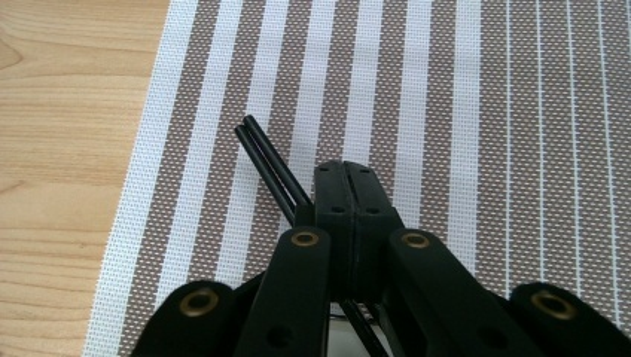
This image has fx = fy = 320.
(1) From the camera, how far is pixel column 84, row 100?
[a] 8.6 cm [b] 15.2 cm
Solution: b
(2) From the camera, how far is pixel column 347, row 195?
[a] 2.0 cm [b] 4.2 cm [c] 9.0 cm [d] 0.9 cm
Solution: c
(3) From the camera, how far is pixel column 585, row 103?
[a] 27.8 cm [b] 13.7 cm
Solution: b
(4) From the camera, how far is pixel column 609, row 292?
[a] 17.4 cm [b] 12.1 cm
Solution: b
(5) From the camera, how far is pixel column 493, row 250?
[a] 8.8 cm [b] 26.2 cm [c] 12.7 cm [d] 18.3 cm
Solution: c
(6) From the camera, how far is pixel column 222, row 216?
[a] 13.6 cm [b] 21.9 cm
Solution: a
